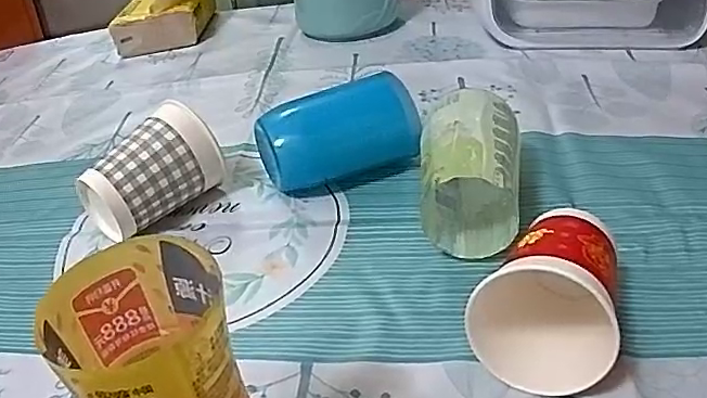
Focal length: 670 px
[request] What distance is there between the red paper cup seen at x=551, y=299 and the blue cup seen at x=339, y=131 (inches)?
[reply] approximately 7.9 inches
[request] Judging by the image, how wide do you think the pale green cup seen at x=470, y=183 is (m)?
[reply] approximately 0.059 metres
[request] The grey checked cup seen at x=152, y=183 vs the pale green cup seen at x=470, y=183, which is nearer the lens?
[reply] the pale green cup
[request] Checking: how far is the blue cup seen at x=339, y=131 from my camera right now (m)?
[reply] approximately 0.432 metres
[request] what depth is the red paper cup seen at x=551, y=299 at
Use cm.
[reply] approximately 29.0 centimetres
